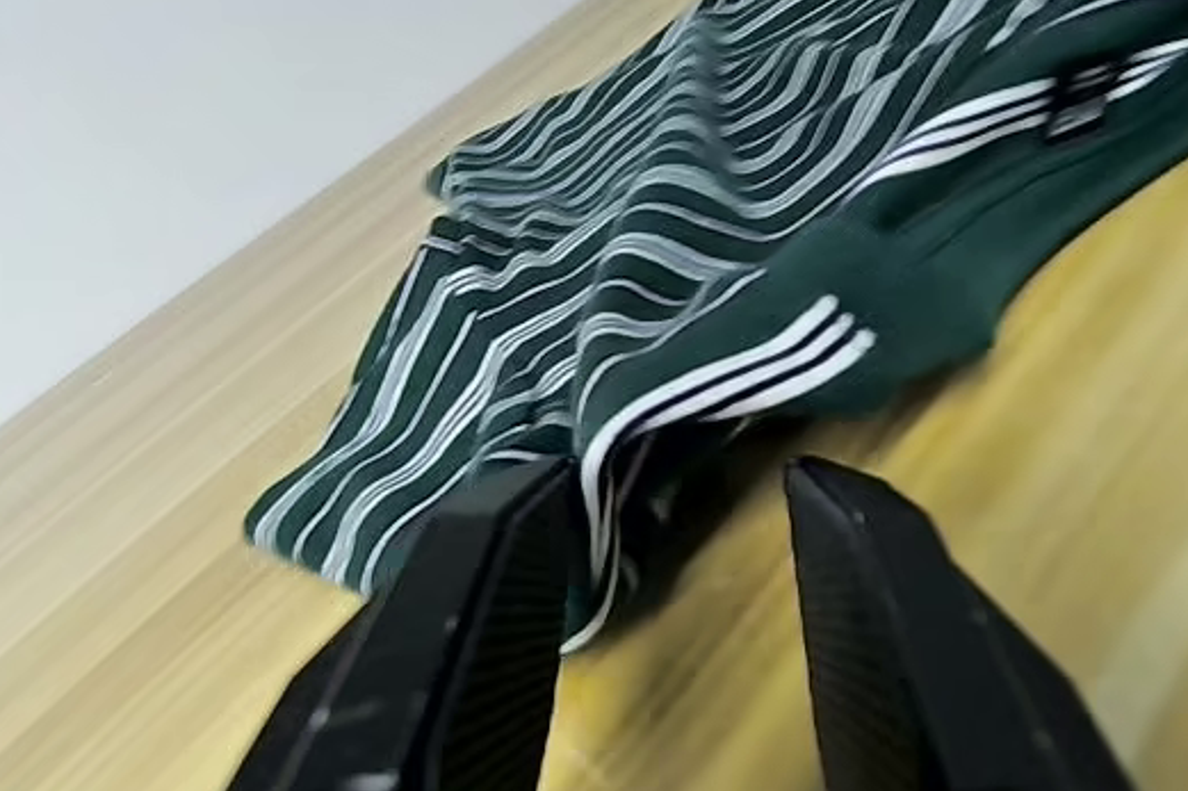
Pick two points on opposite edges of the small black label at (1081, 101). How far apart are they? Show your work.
Actual size ≈ 1.6 cm
Edge pixels: (1073, 134), (1091, 64)
Size in pixels = √((1091 − 1073)² + (134 − 64)²) = 72 px
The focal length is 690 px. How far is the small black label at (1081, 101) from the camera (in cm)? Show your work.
Depth = focal length × actual size / size in pixels = 690 × 1.6 / 72 = 15.3 cm
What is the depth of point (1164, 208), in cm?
15.1
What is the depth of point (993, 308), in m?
0.15
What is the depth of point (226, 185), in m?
0.60
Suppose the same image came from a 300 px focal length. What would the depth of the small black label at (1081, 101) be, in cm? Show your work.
Depth = focal length × actual size / size in pixels = 300 × 1.6 / 72 = 6.7 cm
